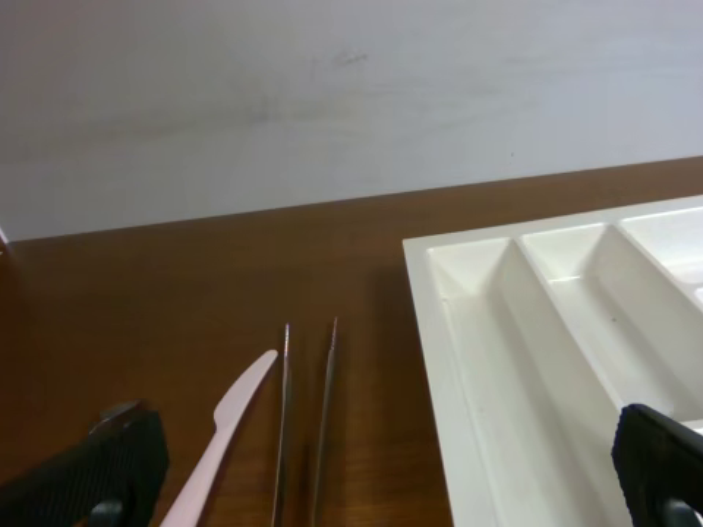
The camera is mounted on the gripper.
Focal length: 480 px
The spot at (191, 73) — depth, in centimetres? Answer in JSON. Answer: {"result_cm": 56.4}
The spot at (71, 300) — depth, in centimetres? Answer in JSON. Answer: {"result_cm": 52.1}
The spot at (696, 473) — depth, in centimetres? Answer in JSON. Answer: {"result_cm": 6.7}
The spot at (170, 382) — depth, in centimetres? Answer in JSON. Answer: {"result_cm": 37.9}
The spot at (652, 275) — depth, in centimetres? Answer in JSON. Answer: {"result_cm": 31.5}
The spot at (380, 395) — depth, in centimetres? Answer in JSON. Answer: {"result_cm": 32.5}
